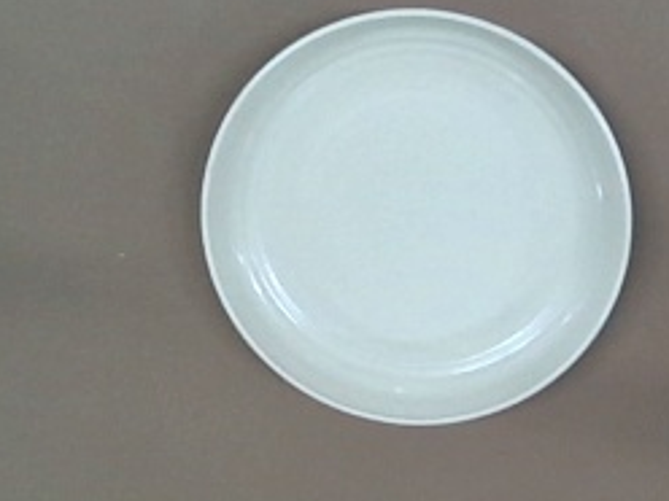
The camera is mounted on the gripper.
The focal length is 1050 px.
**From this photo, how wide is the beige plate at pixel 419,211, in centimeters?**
Something like 19.9 cm.

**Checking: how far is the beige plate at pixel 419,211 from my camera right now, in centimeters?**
Looks like 50.1 cm.

